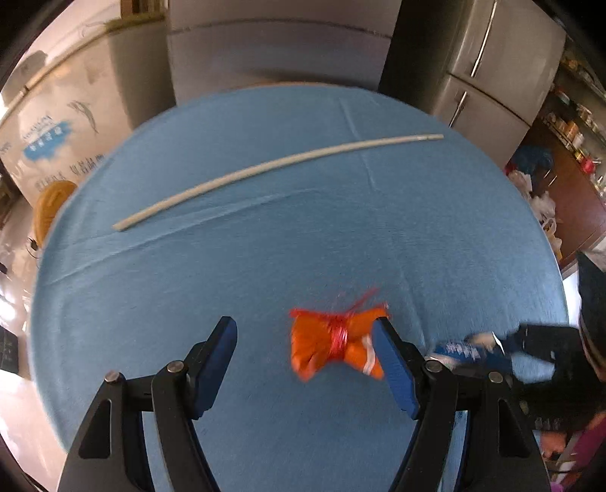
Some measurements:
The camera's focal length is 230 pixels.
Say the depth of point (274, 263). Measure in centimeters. around 19.1 centimeters
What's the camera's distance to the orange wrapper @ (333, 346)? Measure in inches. around 5.5 inches
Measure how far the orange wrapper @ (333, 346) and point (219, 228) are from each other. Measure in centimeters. around 14.2 centimeters
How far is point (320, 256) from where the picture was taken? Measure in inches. around 7.8 inches
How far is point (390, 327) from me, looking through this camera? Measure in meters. around 0.102 meters
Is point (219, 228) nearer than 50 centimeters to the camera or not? yes
